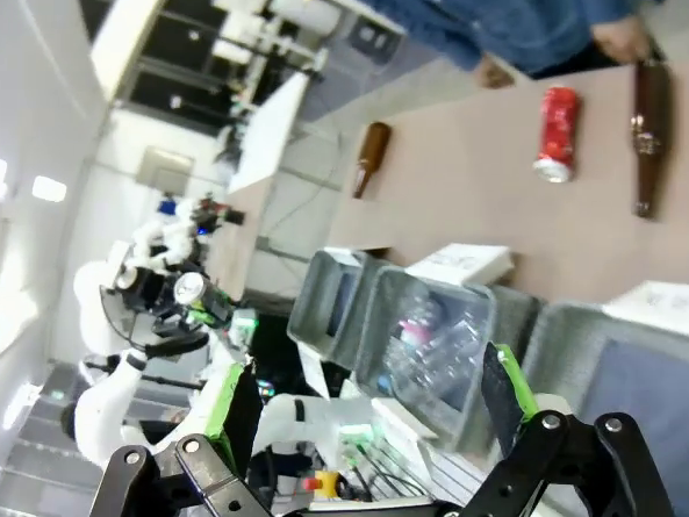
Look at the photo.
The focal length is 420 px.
**Question:** From this vantage point, how far off is the spot at pixel (351, 270)?
**Answer:** Somewhere near 0.993 meters.

**Question:** From where the camera stands, is the spot at pixel (332, 291) or the spot at pixel (444, 141) closer?
**Answer:** Should be the spot at pixel (444, 141).

**Question:** Find the real distance, not the image one, between the spot at pixel (576, 80) and the spot at pixel (424, 307).
**Answer:** Around 0.435 meters, point to point.

**Question:** Find the real distance, not the image one, between the spot at pixel (351, 270) and the spot at pixel (327, 422).
**Answer:** I'd say 0.396 meters.

**Question:** Compute the norm of the vector from the spot at pixel (444, 141) to the spot at pixel (332, 291).
**Answer:** ~0.452 meters

**Question:** Has the spot at pixel (576, 80) got more than 0.2 meters of space between it and the camera?
**Answer:** Yes

**Question:** If you measured from the camera, how much farther would the spot at pixel (424, 307) be than the spot at pixel (681, 198)?
**Answer:** About 0.359 meters.

**Question:** How far back from the lens is the spot at pixel (327, 422)?
**Answer:** Roughly 1.025 meters from the viewpoint.

